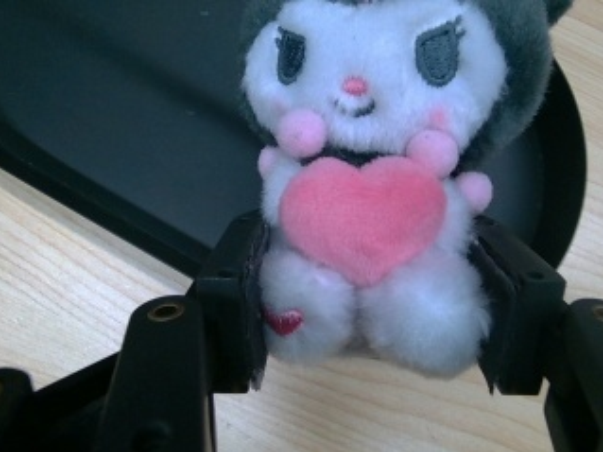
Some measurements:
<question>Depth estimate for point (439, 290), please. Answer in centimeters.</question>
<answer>7.1 centimeters.</answer>
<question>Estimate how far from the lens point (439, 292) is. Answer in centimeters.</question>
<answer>7.1 centimeters.</answer>
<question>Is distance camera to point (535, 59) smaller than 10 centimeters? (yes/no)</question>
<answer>Yes.</answer>
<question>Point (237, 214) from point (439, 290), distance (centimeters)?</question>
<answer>12.5 centimeters.</answer>
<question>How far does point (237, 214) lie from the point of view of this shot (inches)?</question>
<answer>7.2 inches.</answer>
